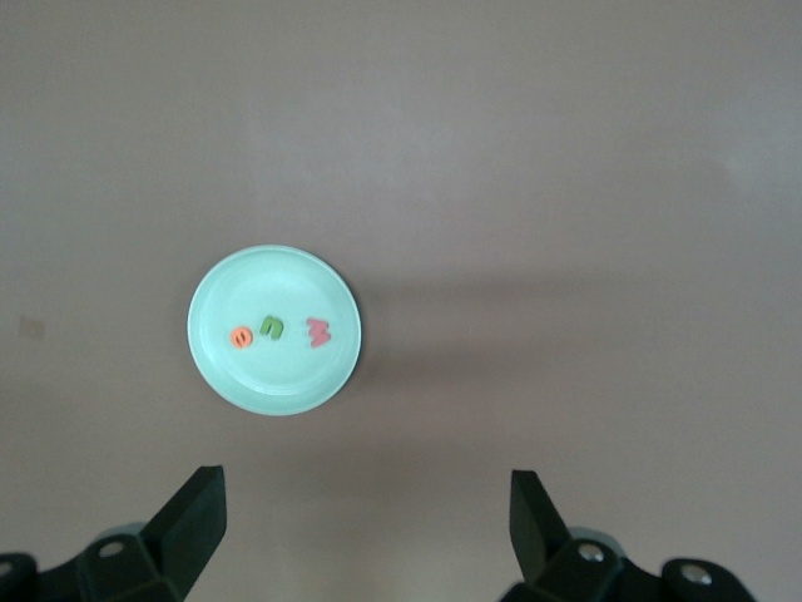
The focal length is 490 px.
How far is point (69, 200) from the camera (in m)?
0.549
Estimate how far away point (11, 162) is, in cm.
54.0
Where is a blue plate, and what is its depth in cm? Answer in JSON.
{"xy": [273, 329], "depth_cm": 57.1}
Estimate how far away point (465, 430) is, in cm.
60.3
